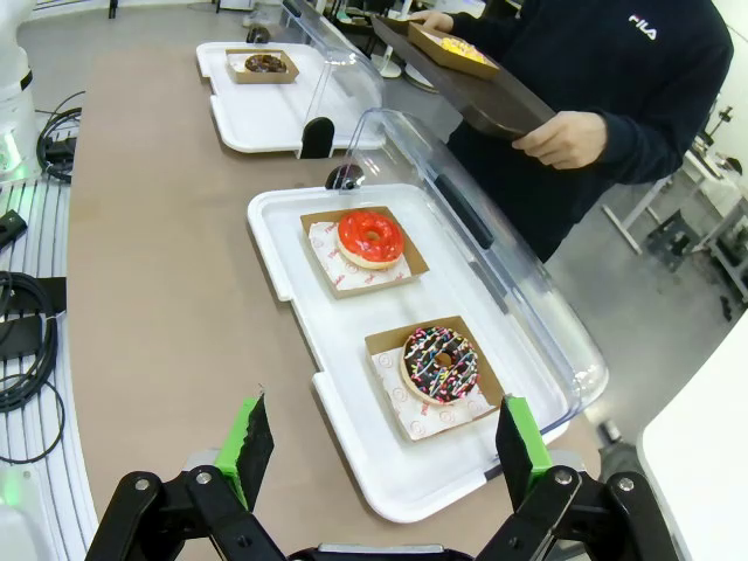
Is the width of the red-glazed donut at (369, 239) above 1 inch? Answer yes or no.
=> Yes
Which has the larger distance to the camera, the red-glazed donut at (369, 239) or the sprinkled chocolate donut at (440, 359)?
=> The red-glazed donut
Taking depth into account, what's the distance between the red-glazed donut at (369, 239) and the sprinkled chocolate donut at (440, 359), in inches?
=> About 7.6 inches
